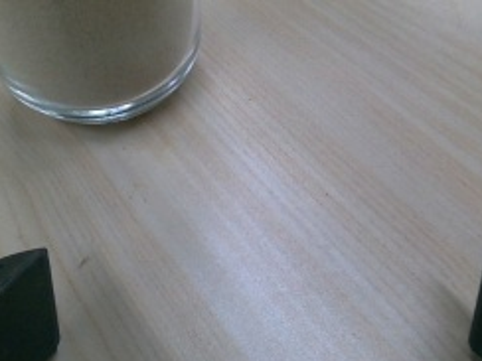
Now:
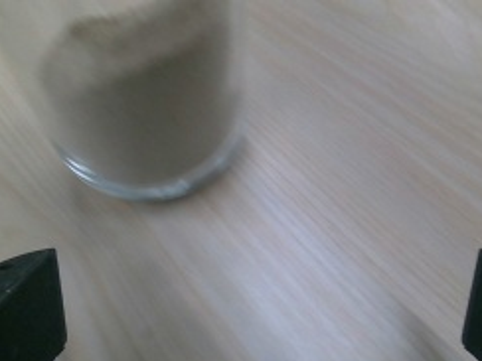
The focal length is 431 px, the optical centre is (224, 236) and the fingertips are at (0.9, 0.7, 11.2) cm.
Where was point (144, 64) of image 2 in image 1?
out of view
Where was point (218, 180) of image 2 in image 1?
[166, 106]
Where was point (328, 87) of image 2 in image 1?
[290, 20]
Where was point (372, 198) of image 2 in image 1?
[334, 133]
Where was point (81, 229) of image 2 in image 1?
[19, 155]
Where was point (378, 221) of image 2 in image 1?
[340, 158]
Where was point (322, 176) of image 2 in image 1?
[281, 109]
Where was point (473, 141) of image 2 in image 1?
[440, 80]
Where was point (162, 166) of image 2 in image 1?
[107, 88]
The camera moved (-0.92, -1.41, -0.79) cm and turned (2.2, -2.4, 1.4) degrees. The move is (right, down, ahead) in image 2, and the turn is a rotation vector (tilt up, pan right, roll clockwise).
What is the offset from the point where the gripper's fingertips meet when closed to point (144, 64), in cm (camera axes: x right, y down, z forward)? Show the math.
Same point in image 1: out of view, so can't triangulate
Depth by eye ≈ 10.6 cm
Right of the camera = (x − centre x) × depth / focal length = (144 − 224) × 10.6 / 431 = -2.0 cm
Down from the camera = (y − centre y) × depth / focal length = (64 − 236) × 10.6 / 431 = -4.2 cm
From the fingertips = (right, down, depth) − fingertips = (-2.0, -4.2, 10.6) − (0.9, 0.7, 11.2) = (-2.9, -4.9, -0.6) cm
If I closed now, would that point be between the fingertips? no
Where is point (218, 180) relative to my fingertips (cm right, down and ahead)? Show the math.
Same point in image 1: (166, 106)
Lens distortion: small
With the camera's turn undone = (166, 106) rotated by (-2.2, 2.4, -1.4) degrees = (182, 126)
Shift in y = 126 − 180 = -54 px
Pixels from centre = 126 − 236 = -110 px
Depth = (focal length × move down − pixels from centre × move ahead) / shift = (431 × (-1.41) − (-110) × (-0.79)) / (-54) = (-607.71 − 86.9) / (-54) = -694.61 / (-54) = 12.9 cm
Right of the camera = (x − centre x) × depth / focal length = (218 − 224) × 12.9 / 431 = -0.2 cm
Down from the camera = (y − centre y) × depth / focal length = (180 − 236) × 12.9 / 431 = -1.7 cm
From the fingertips = (right, down, depth) − fingertips = (-0.2, -1.7, 12.9) − (0.9, 0.7, 11.2) = (-1.1, -2.4, 1.7) cm
If I closed now, would that point be between the fingertips? no
